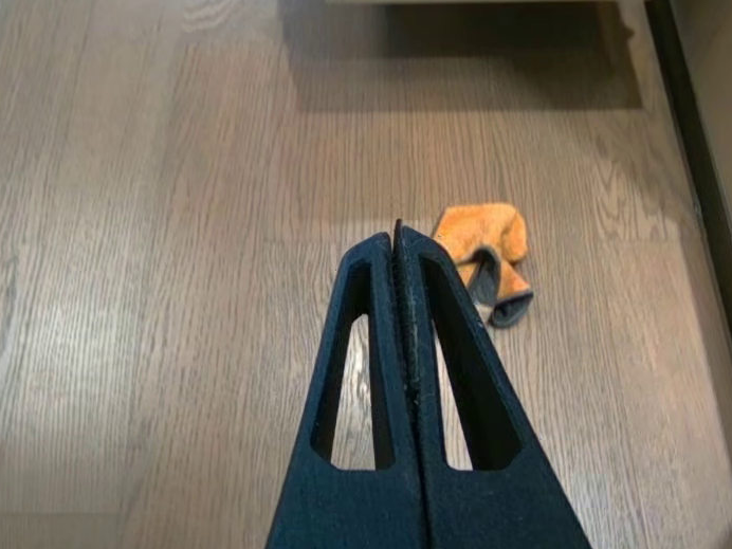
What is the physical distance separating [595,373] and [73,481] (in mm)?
548

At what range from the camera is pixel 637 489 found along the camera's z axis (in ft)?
2.215

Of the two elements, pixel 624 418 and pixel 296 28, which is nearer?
pixel 624 418

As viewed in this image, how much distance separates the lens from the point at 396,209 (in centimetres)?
79.6

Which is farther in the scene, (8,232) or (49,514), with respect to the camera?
(8,232)

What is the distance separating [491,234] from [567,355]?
154 mm

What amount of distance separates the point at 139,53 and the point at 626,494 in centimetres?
79.6

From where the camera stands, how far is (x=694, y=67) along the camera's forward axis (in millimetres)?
818

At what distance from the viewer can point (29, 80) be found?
87.6cm

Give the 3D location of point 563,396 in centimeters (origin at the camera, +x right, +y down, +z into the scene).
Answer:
(20.3, 12.5, 71.3)

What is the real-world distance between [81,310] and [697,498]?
2.197 ft

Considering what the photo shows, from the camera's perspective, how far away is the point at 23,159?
2.703 feet

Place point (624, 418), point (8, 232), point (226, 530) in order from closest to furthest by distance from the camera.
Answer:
point (226, 530)
point (624, 418)
point (8, 232)

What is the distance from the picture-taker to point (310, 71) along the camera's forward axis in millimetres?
896

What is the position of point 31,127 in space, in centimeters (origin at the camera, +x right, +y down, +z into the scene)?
(-43.0, -18.9, 84.4)

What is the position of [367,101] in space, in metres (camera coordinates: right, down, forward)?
(-0.001, -0.225, 0.874)

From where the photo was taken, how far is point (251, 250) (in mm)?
777

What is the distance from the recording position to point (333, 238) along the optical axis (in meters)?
0.780

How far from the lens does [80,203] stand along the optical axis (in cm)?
79.9

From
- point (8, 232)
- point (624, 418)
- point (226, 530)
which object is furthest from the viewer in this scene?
point (8, 232)

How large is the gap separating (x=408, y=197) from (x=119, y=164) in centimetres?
35.8

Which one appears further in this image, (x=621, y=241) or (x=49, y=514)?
(x=621, y=241)

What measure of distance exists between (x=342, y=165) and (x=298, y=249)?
12.5 cm
